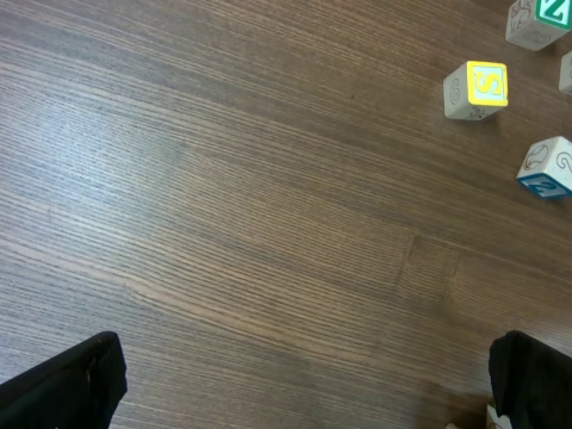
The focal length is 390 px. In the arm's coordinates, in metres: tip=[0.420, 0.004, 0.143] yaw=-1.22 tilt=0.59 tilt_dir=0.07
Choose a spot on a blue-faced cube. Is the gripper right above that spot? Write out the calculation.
Blue-faced cube: at (555, 165)
Where the gripper would land: (269, 293)
Gap right in the image ≈ 0.189 m
Gap up in the image ≈ 0.086 m
Image right, in the arm's axes = (cos(yaw), sin(yaw)) = (cos(-1.22), sin(-1.22)) = (0.344, -0.939)
Image up, in the arm's axes = (-sin(yaw), cos(yaw)) = (0.939, 0.344)
Move = gap right × image right + gap up × image up = 0.189 × (0.344, -0.939) + 0.086 × (0.939, 0.344) = (0.146, -0.148) m
Target = tip + move = (0.420, 0.004) + (0.146, -0.148) = (0.566, -0.144) m
Length of the move = √(0.146² + (-0.148)²) = 0.208 m
Lined up (within 0.02 m)? 0.208 ≥ 0.02, so no
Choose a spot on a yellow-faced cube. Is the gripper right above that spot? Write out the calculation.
Yellow-faced cube: at (476, 88)
Where the gripper would land: (269, 293)
Gap right in the image ≈ 0.130 m
Gap up in the image ≈ 0.134 m
Image right, in the arm's axes = (cos(yaw), sin(yaw)) = (cos(-1.22), sin(-1.22)) = (0.344, -0.939)
Image up, in the arm's axes = (-sin(yaw), cos(yaw)) = (0.939, 0.344)
Move = gap right × image right + gap up × image up = 0.130 × (0.344, -0.939) + 0.134 × (0.939, 0.344) = (0.171, -0.076) m
Target = tip + move = (0.420, 0.004) + (0.171, -0.076) = (0.591, -0.072) m
Length of the move = √(0.171² + (-0.076)²) = 0.187 m
Lined up (within 0.02 m)? 0.187 ≥ 0.02, so no
